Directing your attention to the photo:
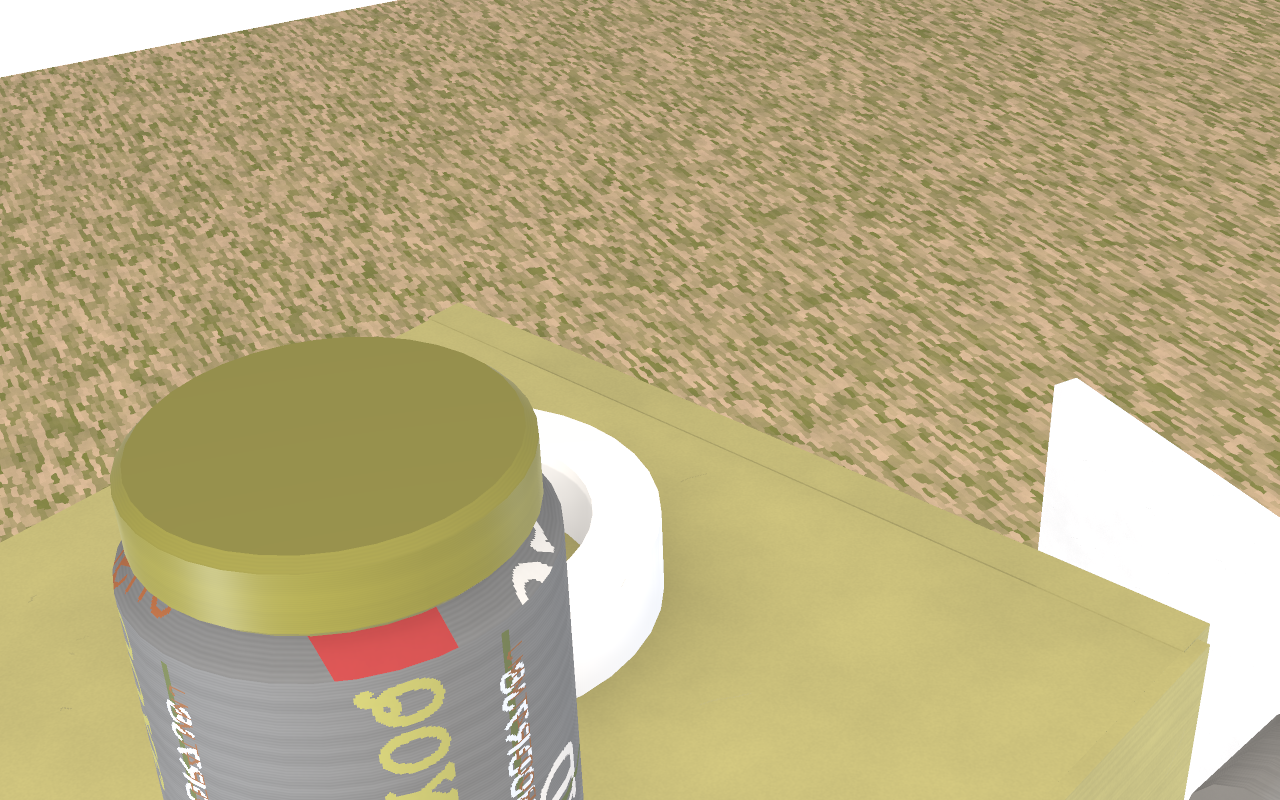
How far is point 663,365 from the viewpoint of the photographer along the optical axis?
3.415 metres

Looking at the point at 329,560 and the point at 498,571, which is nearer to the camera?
the point at 329,560

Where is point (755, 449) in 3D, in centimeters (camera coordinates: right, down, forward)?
(3.4, 1.5, 52.6)

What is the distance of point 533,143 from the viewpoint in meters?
4.347

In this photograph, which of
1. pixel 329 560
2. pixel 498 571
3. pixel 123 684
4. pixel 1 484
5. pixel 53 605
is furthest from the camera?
pixel 1 484

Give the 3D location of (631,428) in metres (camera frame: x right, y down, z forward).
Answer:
(-0.003, 0.009, 0.539)

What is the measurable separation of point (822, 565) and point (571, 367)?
12.9cm

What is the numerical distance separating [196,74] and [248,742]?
15.717 ft

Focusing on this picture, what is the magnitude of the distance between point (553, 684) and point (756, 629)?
0.546 ft

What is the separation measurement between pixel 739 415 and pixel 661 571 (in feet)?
9.169

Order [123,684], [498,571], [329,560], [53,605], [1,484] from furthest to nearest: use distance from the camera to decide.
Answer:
[1,484], [53,605], [123,684], [498,571], [329,560]

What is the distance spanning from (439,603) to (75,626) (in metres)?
0.233

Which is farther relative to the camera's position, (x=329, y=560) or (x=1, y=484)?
(x=1, y=484)

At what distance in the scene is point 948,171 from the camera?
4.122 metres

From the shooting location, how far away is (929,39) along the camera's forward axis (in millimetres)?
4855

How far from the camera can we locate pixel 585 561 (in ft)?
1.453

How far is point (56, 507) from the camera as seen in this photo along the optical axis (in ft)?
10.099

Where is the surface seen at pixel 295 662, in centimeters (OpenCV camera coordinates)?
(-5.1, 3.9, 26.5)

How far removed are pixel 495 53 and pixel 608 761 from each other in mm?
4602

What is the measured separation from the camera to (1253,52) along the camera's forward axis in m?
4.687

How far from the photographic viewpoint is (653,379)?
11.064 ft

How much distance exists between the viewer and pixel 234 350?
3526mm
